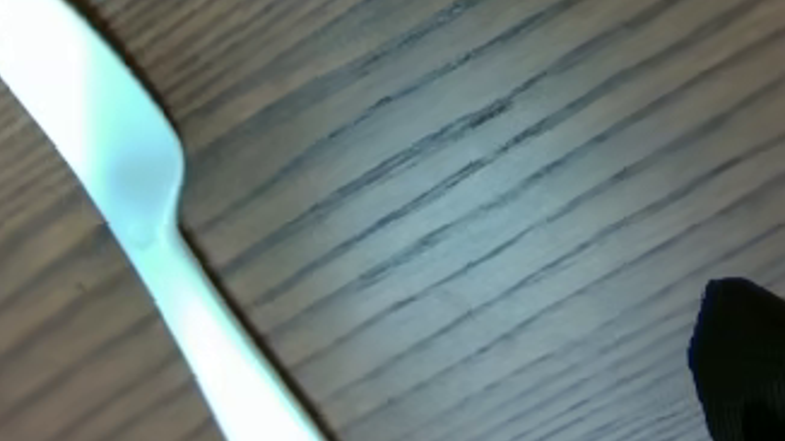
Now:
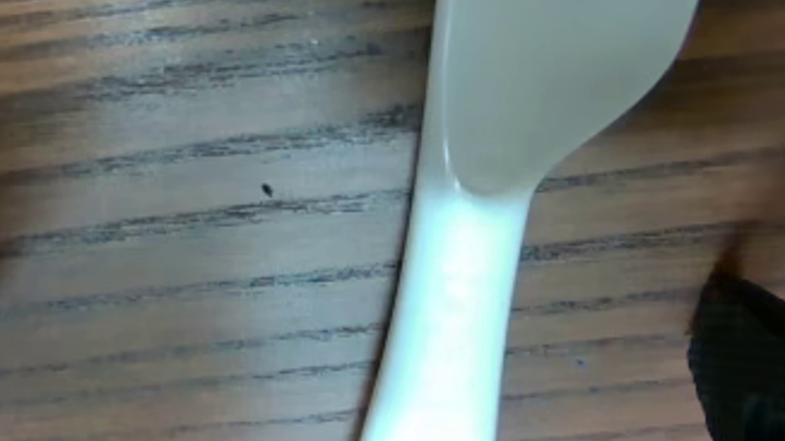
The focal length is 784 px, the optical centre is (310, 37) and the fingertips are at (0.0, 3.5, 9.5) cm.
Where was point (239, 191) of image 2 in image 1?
[66, 293]
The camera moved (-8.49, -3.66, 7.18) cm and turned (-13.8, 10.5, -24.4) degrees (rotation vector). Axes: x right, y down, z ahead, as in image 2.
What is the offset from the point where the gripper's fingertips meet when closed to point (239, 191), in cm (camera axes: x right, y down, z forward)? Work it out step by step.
Match in image 1: (66, 293)
Lens distortion: small
With the camera's turn undone = (66, 293) rotated by (13.8, -10.5, 24.4) degrees = (-139, -45)
Parallax in x = -139 − 239 = -378 px
Pixels from centre = -139 − 310 = -449 px
Depth = (focal length × move right − pixels from centre × move ahead) ÷ parallax = (784 × (-8.49) − (-449) × 7.18) ÷ (-378) = (-6656.16 − (-3223.82)) ÷ (-378) = -3432.34 ÷ (-378) = 9.1 cm
Right of the camera = (x − centre x) × depth ÷ focal length = (239 − 310) × 9.1 ÷ 784 = -0.8 cm
Down from the camera = (y − centre y) × depth ÷ focal length = (191 − 37) × 9.1 ÷ 784 = 1.8 cm
Offset = (right, down, depth) − fingertips = (-0.8, 1.8, 9.1) − (0.0, 3.5, 9.5) = (-0.8, -1.7, -0.4) cm
If I closed now, would that point be between the fingertips? maybe
